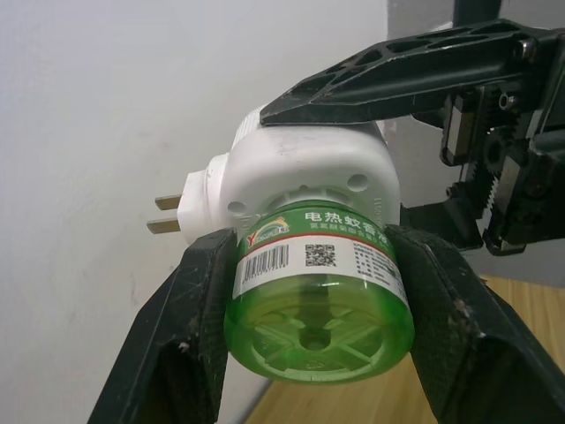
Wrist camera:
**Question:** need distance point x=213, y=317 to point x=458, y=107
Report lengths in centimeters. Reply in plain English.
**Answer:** About 9.2 cm, straight-line.

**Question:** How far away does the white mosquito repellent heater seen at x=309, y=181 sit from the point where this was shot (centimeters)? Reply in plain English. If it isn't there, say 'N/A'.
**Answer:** 9.1 cm from the camera.

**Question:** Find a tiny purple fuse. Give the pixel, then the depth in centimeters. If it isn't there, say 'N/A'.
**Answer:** N/A

